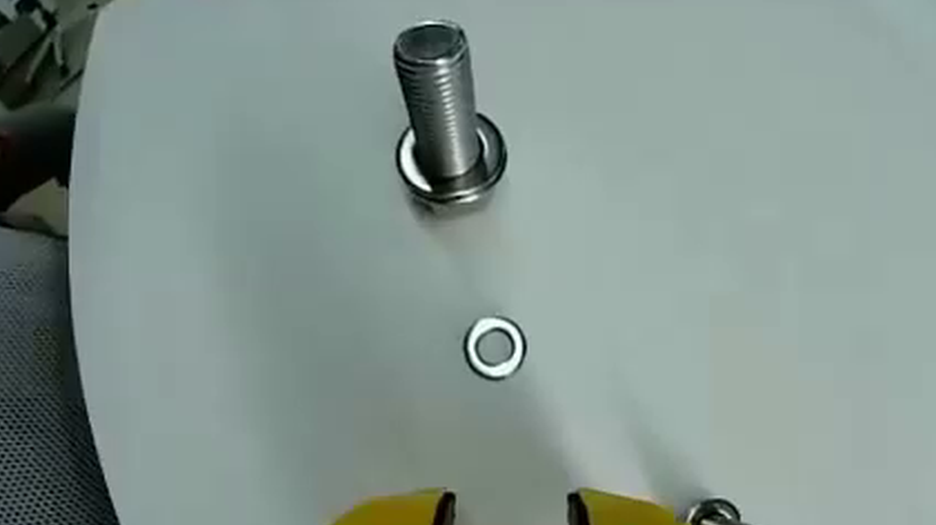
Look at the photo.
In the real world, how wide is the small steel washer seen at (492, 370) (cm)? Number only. 1.9
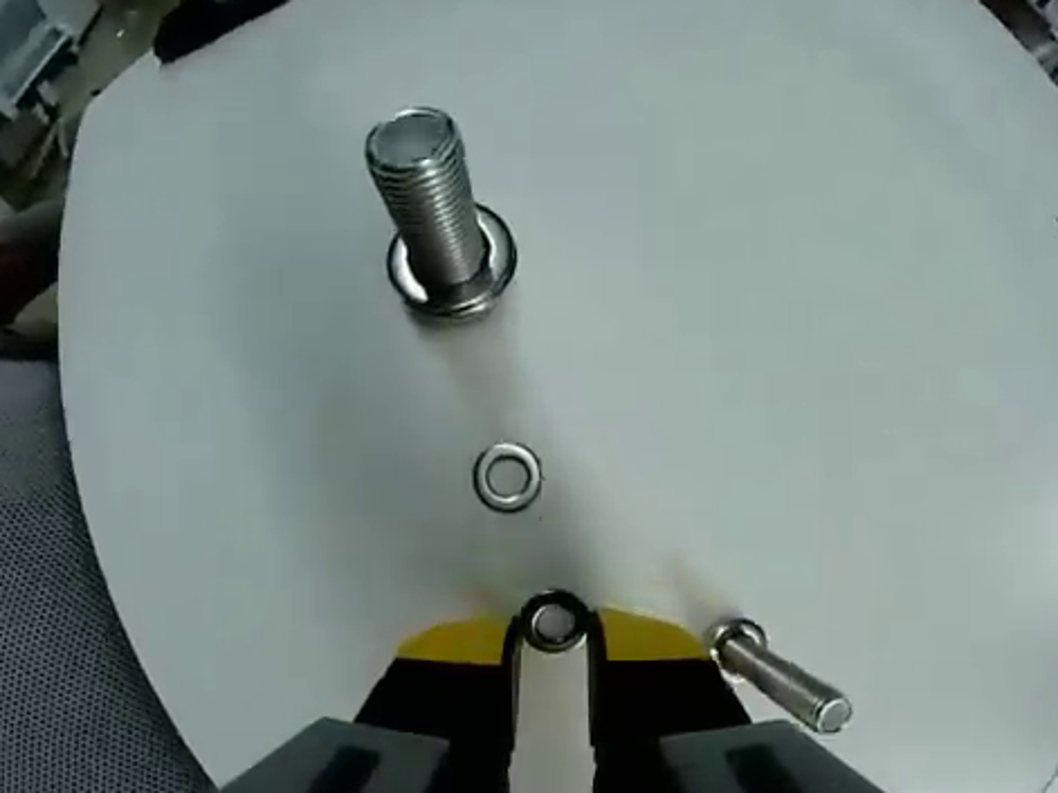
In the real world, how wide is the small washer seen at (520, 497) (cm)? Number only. 1.9
